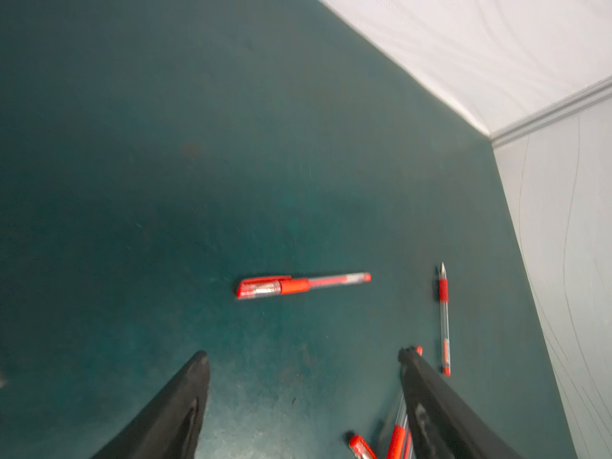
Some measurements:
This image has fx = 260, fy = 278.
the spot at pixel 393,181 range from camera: 366 millimetres
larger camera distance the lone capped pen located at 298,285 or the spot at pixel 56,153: the lone capped pen located at 298,285
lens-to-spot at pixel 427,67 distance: 501 millimetres
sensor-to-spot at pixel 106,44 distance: 187 millimetres
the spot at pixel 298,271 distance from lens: 239 millimetres
